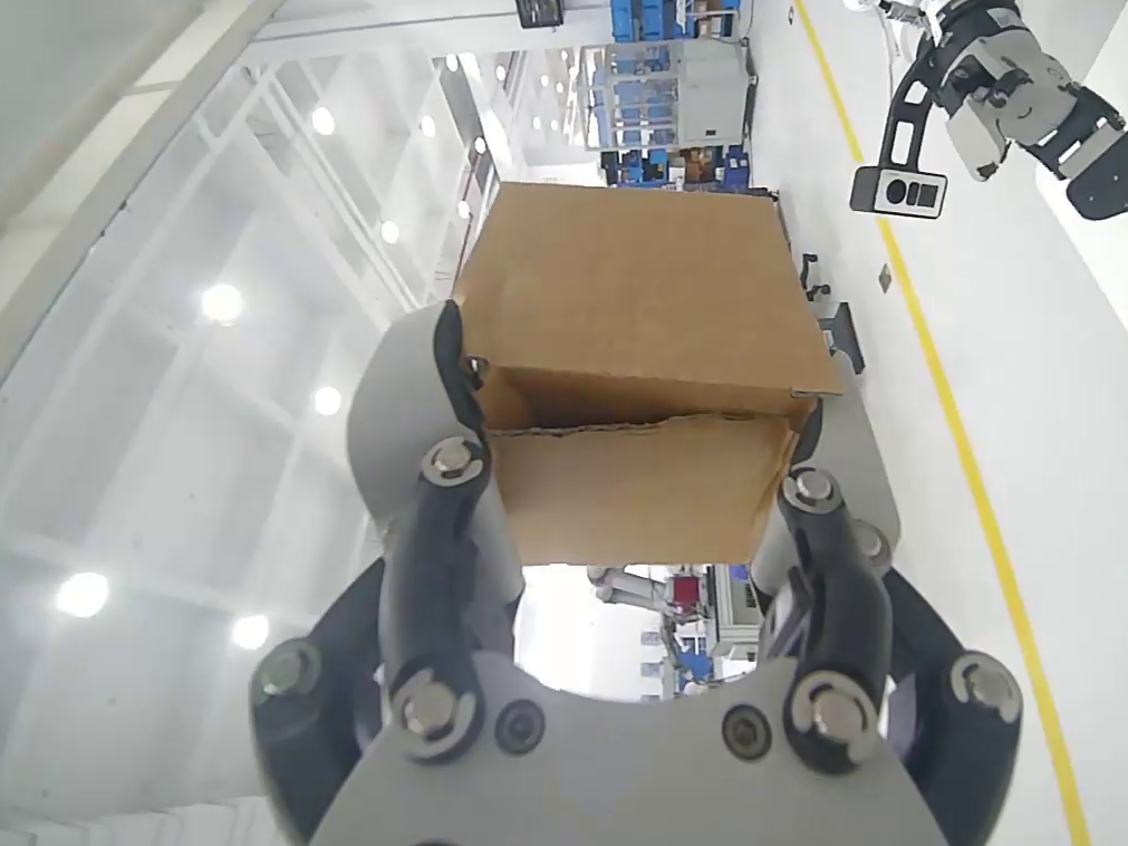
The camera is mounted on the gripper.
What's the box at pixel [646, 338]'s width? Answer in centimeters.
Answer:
roughly 7.1 centimeters
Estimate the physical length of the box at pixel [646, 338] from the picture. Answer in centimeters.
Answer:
roughly 10.3 centimeters
